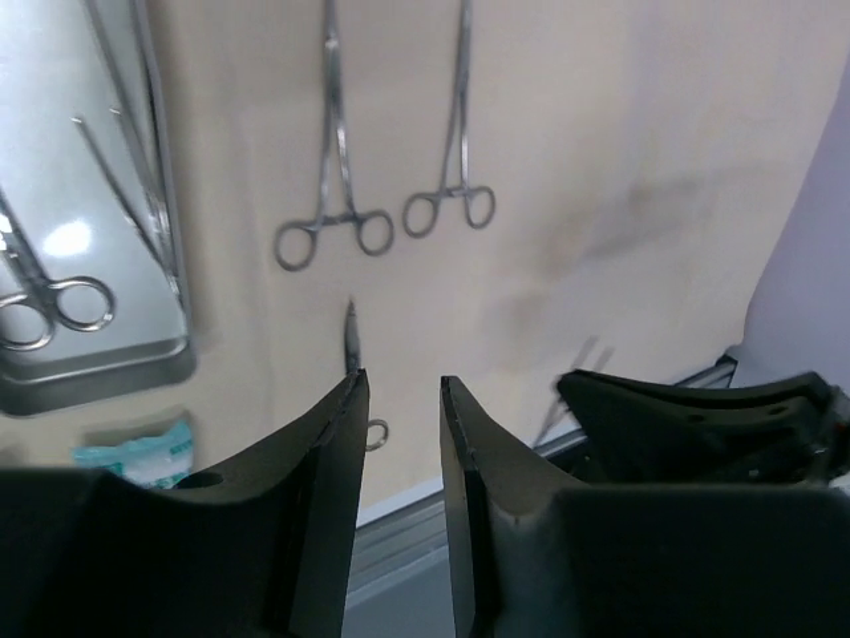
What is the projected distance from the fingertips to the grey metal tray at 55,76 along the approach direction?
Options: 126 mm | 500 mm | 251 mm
126 mm
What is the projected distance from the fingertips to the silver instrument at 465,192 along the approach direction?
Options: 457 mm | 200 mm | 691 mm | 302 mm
200 mm
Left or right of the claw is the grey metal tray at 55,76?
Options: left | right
left
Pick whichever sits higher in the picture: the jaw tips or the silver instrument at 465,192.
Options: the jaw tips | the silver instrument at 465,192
the silver instrument at 465,192
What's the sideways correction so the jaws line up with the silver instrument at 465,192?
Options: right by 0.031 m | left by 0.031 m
right by 0.031 m
